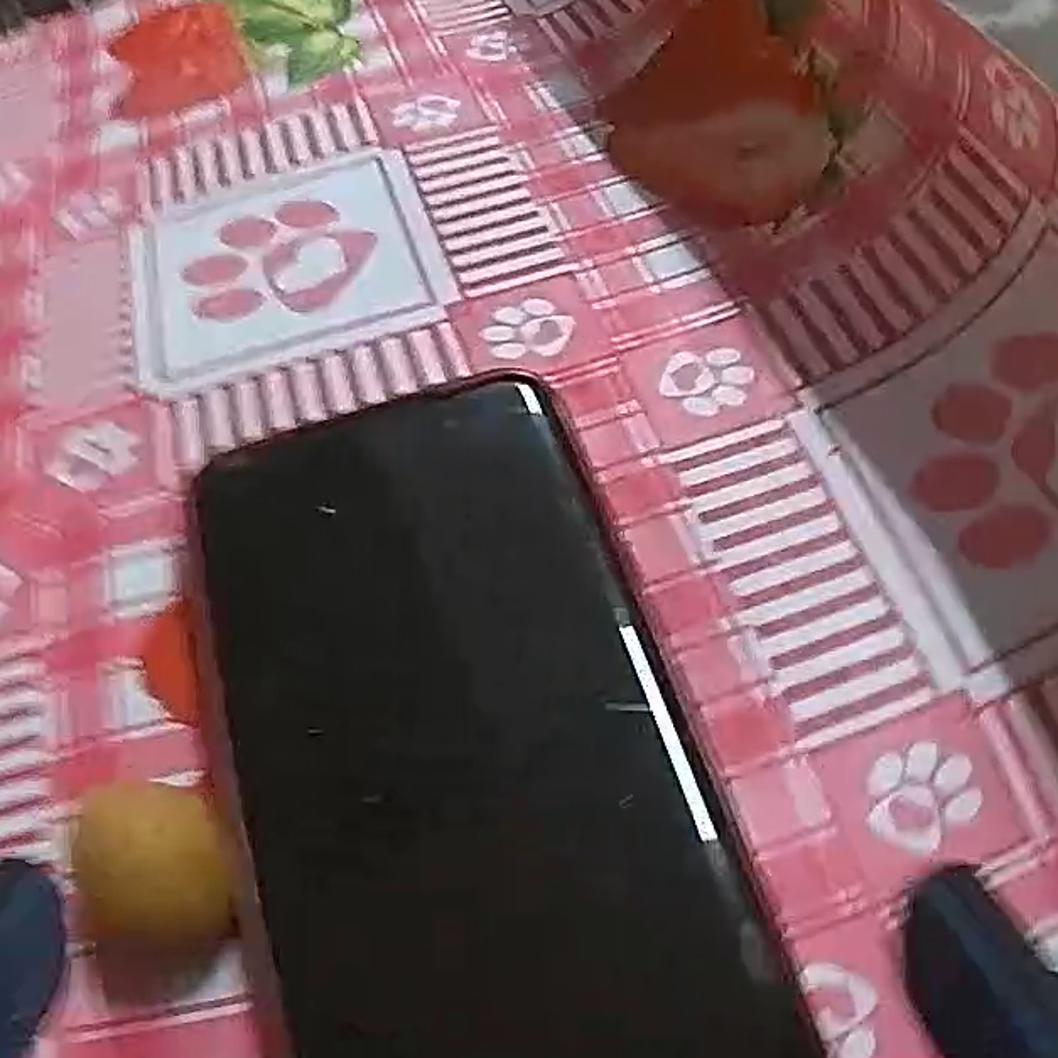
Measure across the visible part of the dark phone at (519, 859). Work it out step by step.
Actual span ~ 7.2 cm
Opposite edges: (251, 942), (721, 797)
Apparent span = sqrt((721 - 251)**2 + (942 - 797)**2) = 492 px
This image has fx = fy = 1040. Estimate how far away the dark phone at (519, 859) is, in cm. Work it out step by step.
Depth = focal length * actual span / apparent span = 1040 * 7.2 / 492 = 15.2 cm
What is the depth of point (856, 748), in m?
0.159
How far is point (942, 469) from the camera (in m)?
0.178
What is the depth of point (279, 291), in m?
0.233
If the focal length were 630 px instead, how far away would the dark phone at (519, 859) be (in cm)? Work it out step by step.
Depth = focal length * actual span / apparent span = 630 * 7.2 / 492 = 9.2 cm
